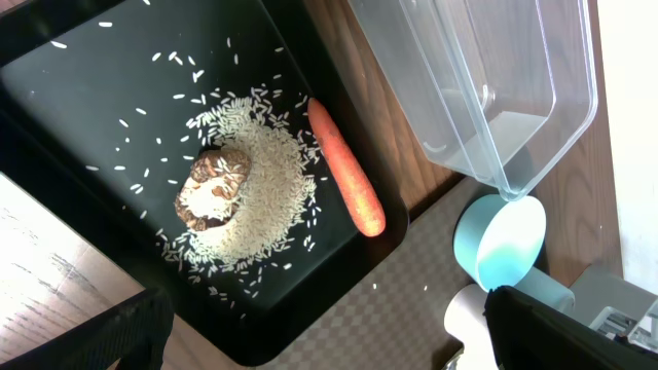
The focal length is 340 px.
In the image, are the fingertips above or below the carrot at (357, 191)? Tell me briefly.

In the image, the fingertips are below the carrot at (357, 191).

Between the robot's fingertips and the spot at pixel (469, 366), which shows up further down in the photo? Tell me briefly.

In the photo, the spot at pixel (469, 366) appears further down.

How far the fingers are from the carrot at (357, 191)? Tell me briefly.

The gap is 19.5 cm.

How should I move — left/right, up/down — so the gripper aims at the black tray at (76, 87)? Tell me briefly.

Slide 15.2 cm to the left and 3.8 cm up.

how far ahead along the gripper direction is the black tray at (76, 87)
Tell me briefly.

The black tray at (76, 87): 13.2 cm.

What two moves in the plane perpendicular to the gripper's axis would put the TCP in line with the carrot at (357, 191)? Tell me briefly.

Go 2.2 cm to the right and 5.9 cm down.

